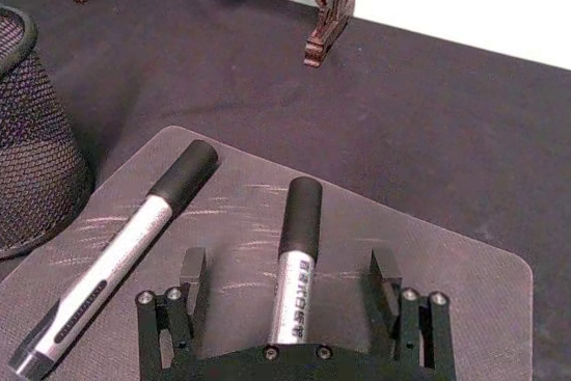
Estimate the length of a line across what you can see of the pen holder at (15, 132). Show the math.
Actual span ≈ 12.1 cm
Edge pixels: (15, 8), (15, 256)
Span in the image = 256 - 8 = 248 px
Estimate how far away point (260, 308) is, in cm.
18.8
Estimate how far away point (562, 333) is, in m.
0.184
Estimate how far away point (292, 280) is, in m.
0.178
